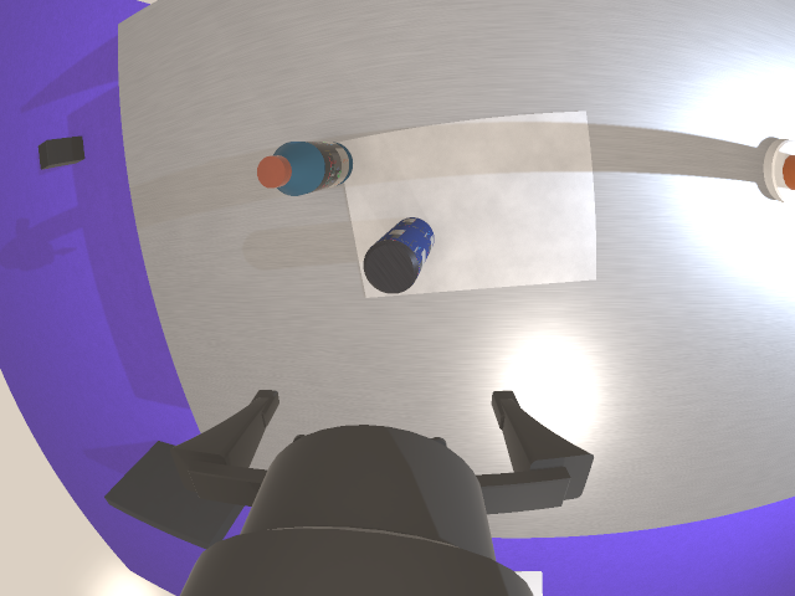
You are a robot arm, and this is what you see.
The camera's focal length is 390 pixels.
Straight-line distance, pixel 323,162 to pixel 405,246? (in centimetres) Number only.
12.5
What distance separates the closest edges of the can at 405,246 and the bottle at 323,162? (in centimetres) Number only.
8.5
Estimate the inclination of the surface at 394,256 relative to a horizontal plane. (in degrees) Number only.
0
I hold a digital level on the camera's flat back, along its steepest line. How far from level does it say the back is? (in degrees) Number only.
24
